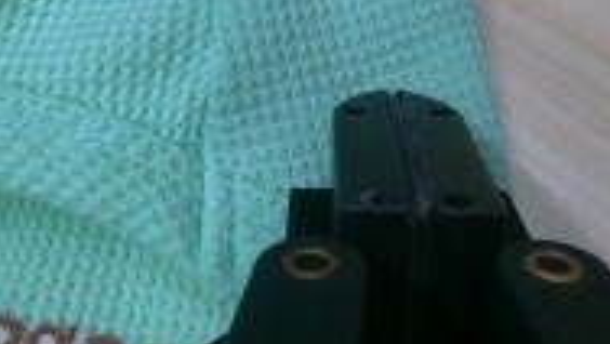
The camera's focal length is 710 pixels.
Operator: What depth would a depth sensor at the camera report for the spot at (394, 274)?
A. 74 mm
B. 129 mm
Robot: A
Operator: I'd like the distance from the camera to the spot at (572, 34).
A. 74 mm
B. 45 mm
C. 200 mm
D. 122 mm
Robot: D
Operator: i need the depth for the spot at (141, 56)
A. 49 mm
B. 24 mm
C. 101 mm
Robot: C
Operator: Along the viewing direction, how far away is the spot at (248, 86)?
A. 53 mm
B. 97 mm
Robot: B
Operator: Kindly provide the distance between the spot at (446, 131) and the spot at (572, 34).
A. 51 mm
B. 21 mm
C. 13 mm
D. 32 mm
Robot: A
